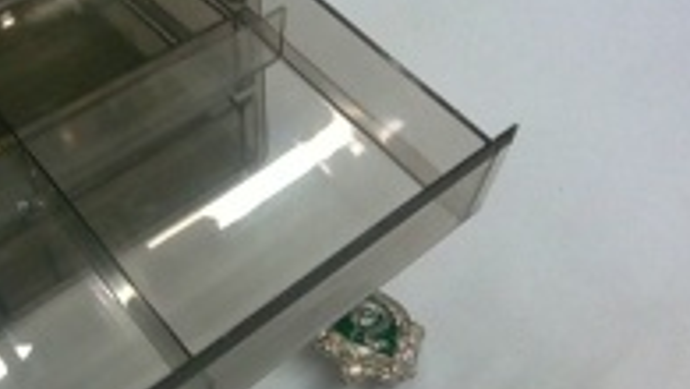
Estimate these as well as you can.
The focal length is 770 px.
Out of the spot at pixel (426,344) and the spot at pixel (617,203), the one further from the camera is the spot at pixel (617,203).
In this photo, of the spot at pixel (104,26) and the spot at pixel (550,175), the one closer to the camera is the spot at pixel (104,26).
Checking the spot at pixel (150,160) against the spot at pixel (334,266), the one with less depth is the spot at pixel (334,266).
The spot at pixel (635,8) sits 34 cm from the camera.
